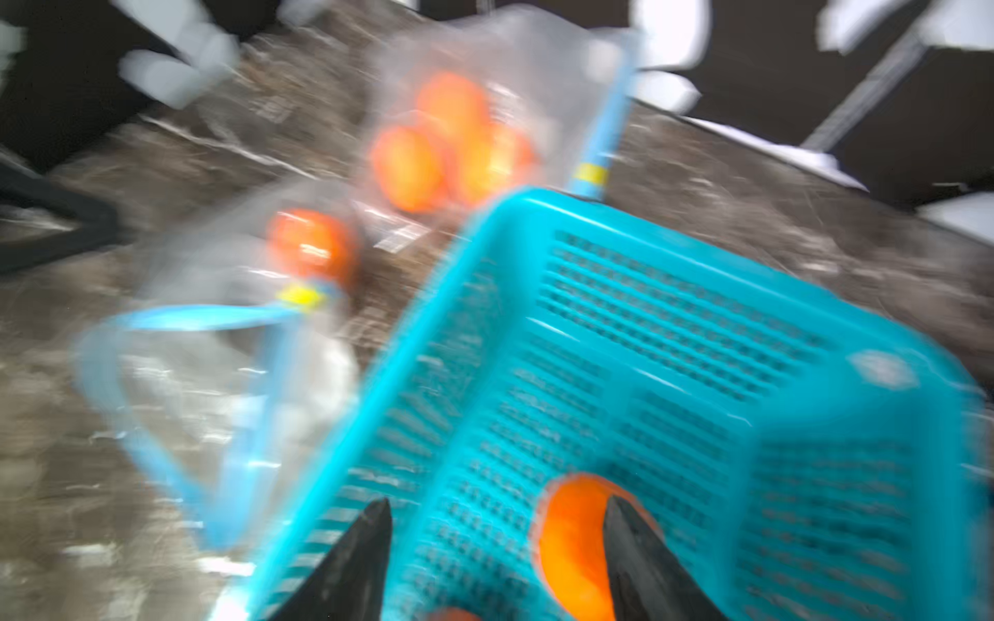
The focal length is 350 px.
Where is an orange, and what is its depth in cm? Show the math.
Position in the image: (409, 169)
Edges: (373, 171), (443, 167)
Size in the image = √((443 − 373)² + (171 − 167)²) = 70 px
Real size ≈ 6.7 cm
Distance = focal length × real size ÷ size in the image = 350 × 6.7 ÷ 70 = 33.5 cm
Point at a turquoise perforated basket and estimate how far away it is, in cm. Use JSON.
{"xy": [598, 345], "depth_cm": 28.9}
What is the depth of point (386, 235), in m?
0.354
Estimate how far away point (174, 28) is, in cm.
46.7
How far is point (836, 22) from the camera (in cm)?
30.5
